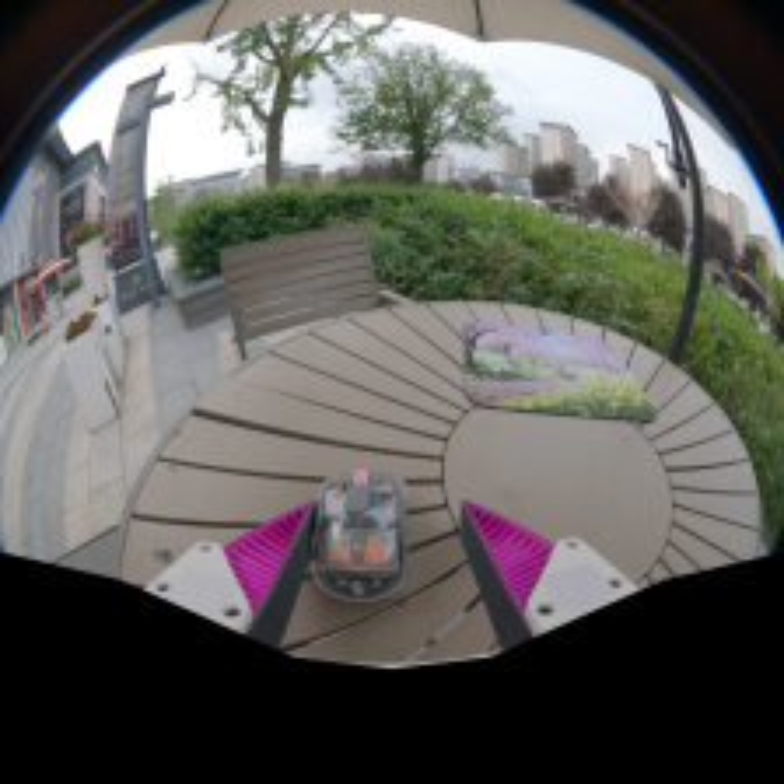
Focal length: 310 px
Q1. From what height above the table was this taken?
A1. about 0.198 m

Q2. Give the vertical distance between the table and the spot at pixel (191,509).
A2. about 0.000 m

